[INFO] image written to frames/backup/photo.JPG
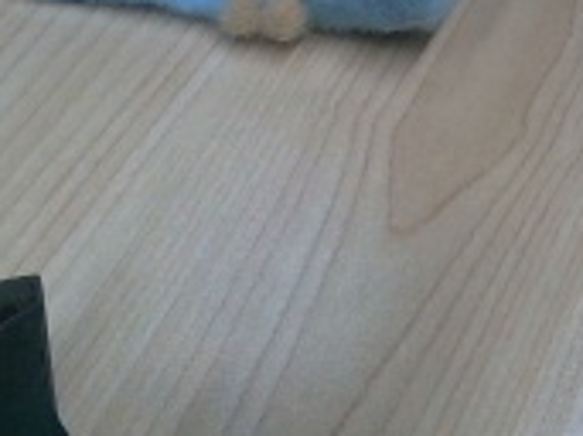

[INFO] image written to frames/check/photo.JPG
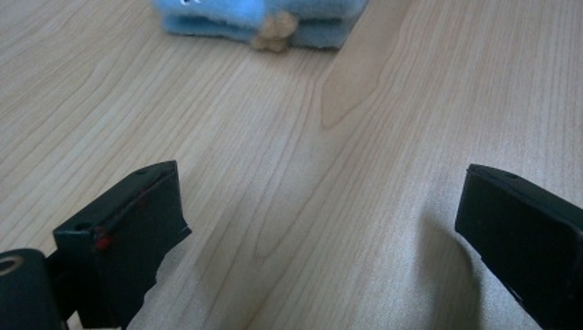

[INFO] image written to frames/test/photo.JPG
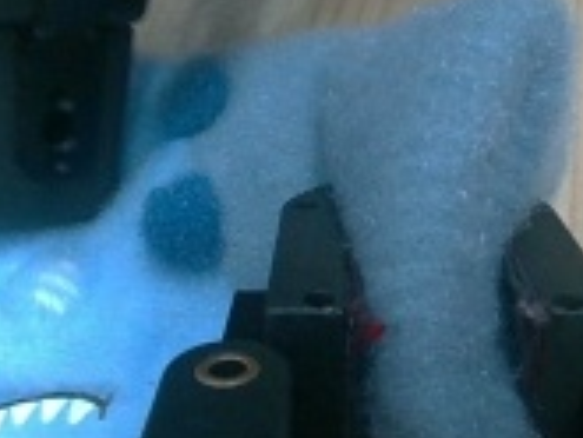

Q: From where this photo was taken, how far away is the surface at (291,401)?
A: Around 6.8cm
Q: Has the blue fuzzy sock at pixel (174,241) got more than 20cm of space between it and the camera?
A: No
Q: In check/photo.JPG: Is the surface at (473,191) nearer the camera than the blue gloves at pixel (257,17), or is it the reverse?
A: The surface at (473,191)
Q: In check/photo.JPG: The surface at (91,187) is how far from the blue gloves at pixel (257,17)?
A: Around 10.5cm
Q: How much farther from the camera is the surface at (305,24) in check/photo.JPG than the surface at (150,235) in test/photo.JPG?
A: 3.7cm
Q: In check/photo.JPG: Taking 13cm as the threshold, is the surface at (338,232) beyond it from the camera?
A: No
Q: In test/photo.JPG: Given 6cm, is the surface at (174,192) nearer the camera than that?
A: No
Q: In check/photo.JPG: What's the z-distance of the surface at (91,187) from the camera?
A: Around 12.2cm
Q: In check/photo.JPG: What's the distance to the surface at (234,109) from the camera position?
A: Around 13.5cm
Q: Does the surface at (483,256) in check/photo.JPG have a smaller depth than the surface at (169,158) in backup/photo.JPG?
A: Yes
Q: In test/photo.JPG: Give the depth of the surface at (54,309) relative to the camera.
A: Around 10.4cm
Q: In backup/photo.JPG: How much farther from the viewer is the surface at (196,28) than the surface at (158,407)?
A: Around 5.4cm
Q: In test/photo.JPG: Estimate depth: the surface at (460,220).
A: Around 8.4cm
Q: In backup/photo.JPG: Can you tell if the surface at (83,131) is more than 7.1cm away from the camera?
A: Yes
